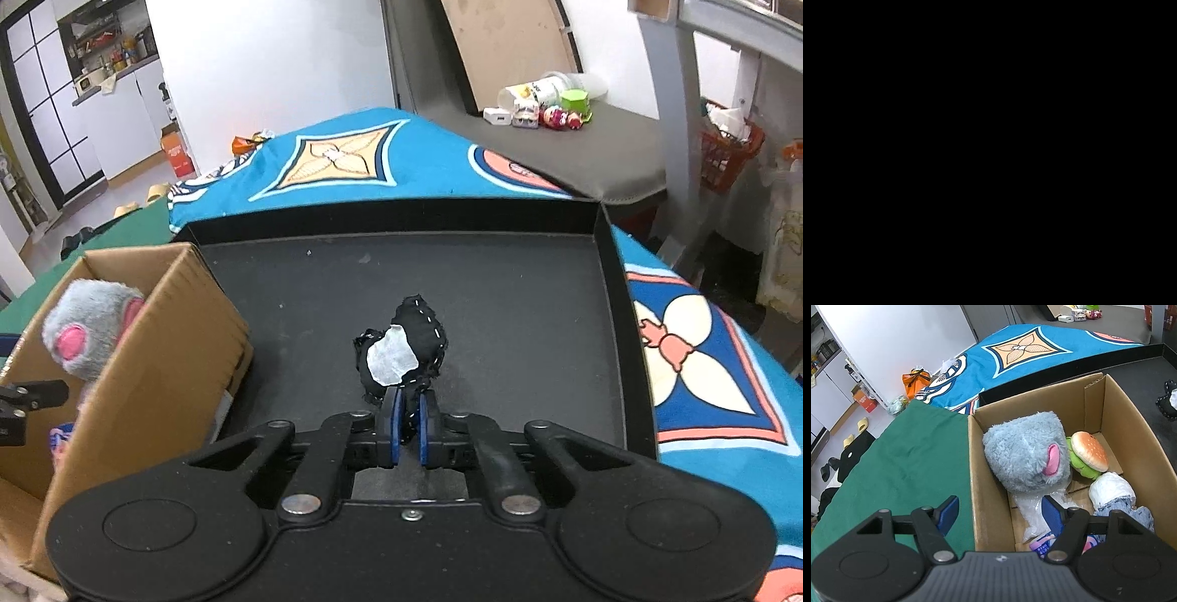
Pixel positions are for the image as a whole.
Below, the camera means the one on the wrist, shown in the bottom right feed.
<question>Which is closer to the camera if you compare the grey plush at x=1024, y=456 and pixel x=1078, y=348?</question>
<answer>The grey plush at x=1024, y=456, by the look of it.</answer>
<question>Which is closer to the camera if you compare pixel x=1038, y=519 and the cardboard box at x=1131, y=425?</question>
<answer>The cardboard box at x=1131, y=425, by the look of it.</answer>
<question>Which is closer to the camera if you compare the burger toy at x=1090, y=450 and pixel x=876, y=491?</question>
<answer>The burger toy at x=1090, y=450, by the look of it.</answer>
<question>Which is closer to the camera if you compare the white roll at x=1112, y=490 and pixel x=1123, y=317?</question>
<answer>The white roll at x=1112, y=490, by the look of it.</answer>
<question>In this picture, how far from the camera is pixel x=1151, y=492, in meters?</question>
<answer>Its depth is about 0.13 m.</answer>
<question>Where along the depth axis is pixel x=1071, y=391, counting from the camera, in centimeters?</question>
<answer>Close to 18 cm.</answer>
